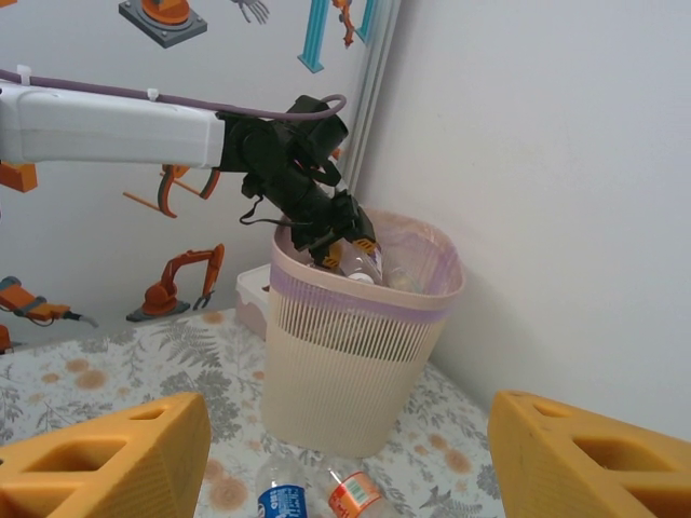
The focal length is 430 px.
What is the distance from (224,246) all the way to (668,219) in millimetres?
755

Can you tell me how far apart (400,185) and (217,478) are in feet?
2.133

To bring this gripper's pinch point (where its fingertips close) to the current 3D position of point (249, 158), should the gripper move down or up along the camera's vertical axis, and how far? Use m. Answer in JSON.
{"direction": "up", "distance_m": 0.139}

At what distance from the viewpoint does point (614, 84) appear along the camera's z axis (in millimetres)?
588

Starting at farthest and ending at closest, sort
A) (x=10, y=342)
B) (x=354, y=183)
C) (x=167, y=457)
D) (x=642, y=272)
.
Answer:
(x=354, y=183)
(x=10, y=342)
(x=642, y=272)
(x=167, y=457)

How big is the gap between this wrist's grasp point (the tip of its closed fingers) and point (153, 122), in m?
0.368

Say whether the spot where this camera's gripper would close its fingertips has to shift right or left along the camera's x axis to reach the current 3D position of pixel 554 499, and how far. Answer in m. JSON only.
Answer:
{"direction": "right", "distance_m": 0.032}

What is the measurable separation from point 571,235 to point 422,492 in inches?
17.34

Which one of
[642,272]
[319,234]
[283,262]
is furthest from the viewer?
[642,272]

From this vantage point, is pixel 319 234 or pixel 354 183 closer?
pixel 319 234

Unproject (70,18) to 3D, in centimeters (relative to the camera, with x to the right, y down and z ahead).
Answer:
(-36.9, -32.0, 56.4)

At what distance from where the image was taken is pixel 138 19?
1.998 ft

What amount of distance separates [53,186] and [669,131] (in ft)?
2.870

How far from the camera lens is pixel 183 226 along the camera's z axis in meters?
0.807

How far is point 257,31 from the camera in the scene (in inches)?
28.20

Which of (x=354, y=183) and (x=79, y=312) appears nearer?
(x=79, y=312)

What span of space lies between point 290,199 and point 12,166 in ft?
1.415

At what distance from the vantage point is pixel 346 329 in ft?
1.658

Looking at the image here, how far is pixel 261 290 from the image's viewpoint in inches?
31.57

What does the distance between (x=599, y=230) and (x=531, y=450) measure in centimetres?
64.9

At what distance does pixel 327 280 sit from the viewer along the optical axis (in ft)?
1.538

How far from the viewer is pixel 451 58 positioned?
0.789m

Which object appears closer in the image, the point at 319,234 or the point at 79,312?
the point at 319,234

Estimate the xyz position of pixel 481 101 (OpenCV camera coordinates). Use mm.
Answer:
(238, -277, 751)

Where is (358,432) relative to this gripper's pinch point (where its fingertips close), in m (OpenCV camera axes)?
(0.017, 0.211, 0.503)

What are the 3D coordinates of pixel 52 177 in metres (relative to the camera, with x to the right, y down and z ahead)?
(-0.447, -0.122, 0.639)

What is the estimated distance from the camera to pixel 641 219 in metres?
0.580
